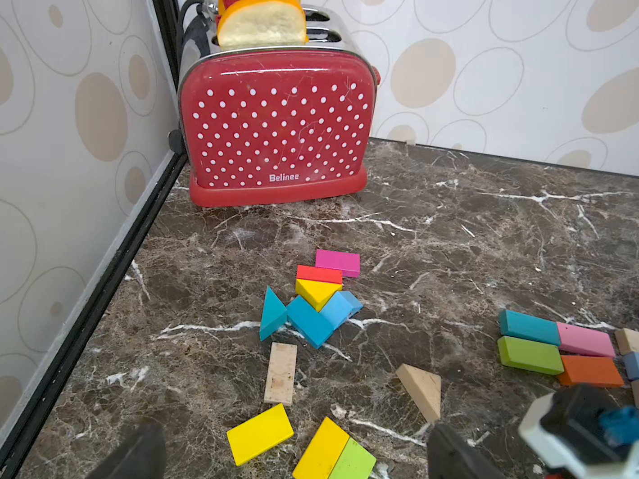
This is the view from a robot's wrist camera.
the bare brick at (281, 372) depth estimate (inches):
12.9
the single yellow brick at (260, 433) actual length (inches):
2.4
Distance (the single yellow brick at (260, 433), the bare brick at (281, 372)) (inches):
2.3
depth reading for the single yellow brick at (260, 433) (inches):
11.7
